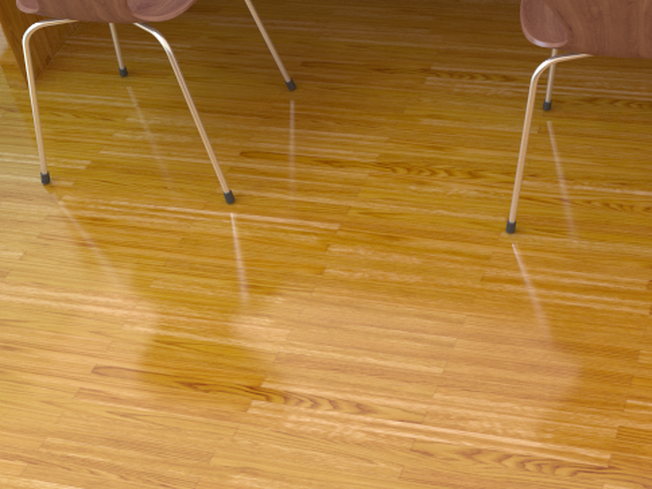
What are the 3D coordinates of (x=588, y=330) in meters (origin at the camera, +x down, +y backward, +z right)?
(0.15, -1.99, 0.44)

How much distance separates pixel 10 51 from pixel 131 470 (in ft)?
3.75

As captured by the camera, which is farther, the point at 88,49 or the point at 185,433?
the point at 88,49

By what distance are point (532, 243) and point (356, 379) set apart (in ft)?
1.38

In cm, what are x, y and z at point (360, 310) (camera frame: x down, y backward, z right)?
(11, -212, 6)

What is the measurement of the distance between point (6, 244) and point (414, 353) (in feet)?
2.86

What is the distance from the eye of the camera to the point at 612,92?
2423 mm

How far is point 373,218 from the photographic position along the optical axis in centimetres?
227

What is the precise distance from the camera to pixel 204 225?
234cm

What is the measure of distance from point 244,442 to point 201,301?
335mm

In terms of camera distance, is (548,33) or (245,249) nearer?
(548,33)

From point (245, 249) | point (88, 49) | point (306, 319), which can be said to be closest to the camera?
point (306, 319)

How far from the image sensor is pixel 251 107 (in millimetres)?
2585

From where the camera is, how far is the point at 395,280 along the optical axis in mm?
2151

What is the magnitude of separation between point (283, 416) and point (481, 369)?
0.33m

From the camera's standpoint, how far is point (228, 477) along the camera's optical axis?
6.30ft

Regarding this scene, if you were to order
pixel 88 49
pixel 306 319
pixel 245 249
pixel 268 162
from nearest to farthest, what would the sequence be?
pixel 306 319 → pixel 245 249 → pixel 268 162 → pixel 88 49

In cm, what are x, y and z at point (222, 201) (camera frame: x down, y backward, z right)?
(-9, -238, -20)

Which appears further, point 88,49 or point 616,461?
point 88,49

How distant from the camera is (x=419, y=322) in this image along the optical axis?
2073mm

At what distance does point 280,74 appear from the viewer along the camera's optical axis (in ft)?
8.70

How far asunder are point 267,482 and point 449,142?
83 cm

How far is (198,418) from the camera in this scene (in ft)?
6.60
